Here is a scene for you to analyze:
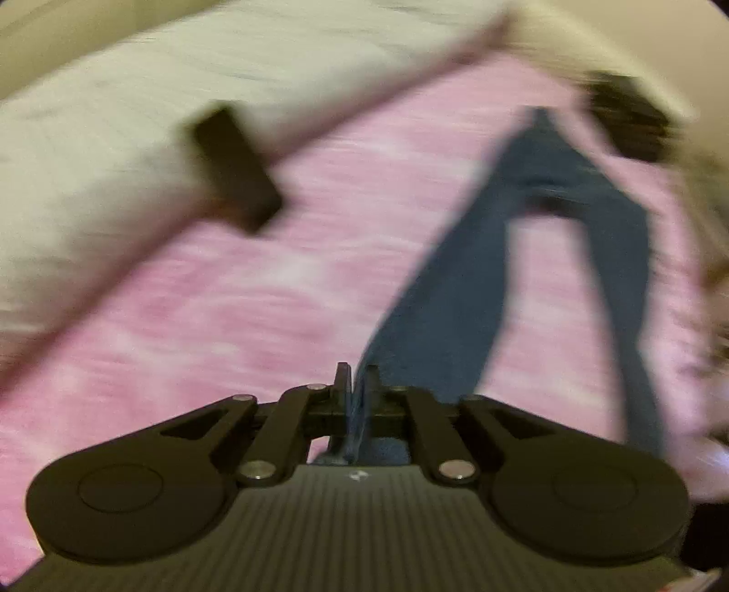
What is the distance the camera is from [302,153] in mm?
441

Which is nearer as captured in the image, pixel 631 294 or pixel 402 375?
pixel 402 375

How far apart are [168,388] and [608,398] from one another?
49.1 cm

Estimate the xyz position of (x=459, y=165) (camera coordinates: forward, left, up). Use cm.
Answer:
(48.9, -14.5, 22.0)

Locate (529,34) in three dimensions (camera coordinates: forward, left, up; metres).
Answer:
(0.887, -0.628, 1.048)

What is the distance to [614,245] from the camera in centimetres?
46.6

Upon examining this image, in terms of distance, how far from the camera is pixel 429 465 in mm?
65

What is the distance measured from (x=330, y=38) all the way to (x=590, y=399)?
0.66 m

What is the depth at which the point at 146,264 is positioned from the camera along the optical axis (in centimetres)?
31.4

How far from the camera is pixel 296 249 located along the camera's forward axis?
1.200 ft

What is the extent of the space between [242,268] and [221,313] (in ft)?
0.18

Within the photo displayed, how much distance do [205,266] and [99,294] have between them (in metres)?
0.13

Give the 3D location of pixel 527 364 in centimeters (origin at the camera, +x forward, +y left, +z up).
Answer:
(34.4, -17.8, -6.5)

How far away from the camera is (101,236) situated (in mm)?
245

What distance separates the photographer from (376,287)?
14.10 inches

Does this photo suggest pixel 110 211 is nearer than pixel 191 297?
Yes

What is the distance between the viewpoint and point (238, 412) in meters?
0.09

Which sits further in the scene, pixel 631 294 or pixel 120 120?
pixel 631 294

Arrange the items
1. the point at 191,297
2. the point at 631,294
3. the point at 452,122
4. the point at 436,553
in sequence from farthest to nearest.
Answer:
the point at 452,122 > the point at 631,294 > the point at 191,297 > the point at 436,553

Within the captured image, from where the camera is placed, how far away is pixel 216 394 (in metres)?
0.28

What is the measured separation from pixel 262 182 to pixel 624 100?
1.04 m

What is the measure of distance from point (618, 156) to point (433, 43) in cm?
58.6

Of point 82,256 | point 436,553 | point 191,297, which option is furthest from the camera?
point 191,297
